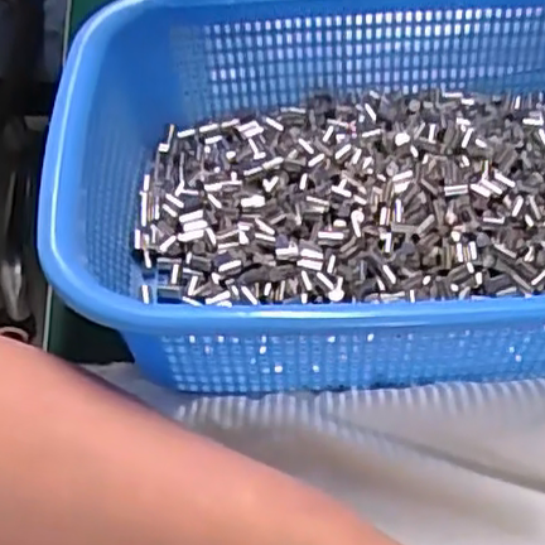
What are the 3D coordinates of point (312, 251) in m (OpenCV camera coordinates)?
(0.018, -0.009, 0.358)

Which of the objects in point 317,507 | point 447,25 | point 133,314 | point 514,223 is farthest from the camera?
point 447,25

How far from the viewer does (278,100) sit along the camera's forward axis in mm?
433

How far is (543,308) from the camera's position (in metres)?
0.26

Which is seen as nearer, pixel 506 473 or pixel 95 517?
pixel 95 517

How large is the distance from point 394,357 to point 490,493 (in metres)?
0.06

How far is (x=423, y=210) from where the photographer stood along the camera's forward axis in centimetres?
36.1

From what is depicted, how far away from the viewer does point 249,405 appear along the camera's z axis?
0.32m

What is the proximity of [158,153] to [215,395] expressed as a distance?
149 mm

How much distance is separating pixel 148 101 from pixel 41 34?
0.64 metres

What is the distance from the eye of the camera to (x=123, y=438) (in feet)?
0.84

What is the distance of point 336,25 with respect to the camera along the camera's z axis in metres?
0.41

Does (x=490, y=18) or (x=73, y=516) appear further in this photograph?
(x=490, y=18)

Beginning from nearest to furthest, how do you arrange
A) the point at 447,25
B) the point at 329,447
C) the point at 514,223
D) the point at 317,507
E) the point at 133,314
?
the point at 317,507 < the point at 133,314 < the point at 329,447 < the point at 514,223 < the point at 447,25

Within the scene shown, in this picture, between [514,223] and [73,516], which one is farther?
[514,223]

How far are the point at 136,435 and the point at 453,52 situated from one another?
26.3 centimetres

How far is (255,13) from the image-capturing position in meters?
0.40

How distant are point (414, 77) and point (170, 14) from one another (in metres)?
0.12

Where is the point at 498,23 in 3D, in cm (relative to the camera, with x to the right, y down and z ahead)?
(10.9, -11.9, 40.0)

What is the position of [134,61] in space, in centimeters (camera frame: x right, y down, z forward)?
(-6.5, -10.0, 41.0)

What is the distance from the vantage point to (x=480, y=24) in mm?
402

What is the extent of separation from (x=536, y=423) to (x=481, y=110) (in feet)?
0.61

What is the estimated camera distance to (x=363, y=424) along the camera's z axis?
0.30 m
